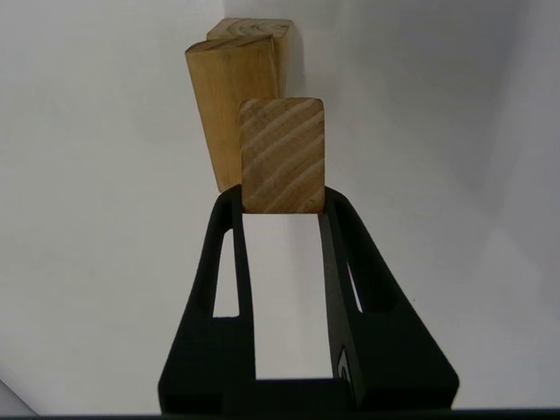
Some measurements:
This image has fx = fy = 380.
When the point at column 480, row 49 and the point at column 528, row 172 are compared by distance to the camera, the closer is the point at column 480, row 49.
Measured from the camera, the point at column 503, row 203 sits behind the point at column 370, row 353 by 13.0 cm.
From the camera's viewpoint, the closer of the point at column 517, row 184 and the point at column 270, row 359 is the point at column 517, row 184.
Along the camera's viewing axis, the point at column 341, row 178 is 20.1 cm out.
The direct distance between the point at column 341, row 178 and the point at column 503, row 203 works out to 8.3 cm.
